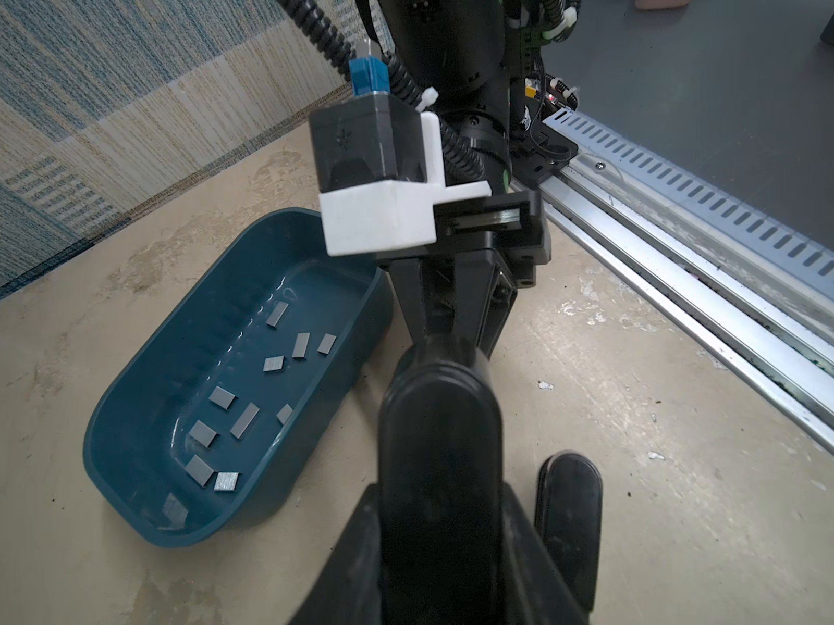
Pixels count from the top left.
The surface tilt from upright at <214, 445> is 84 deg.
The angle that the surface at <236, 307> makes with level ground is 83 deg.
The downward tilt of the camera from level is 57 deg.
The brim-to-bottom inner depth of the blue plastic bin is 6.1 cm.
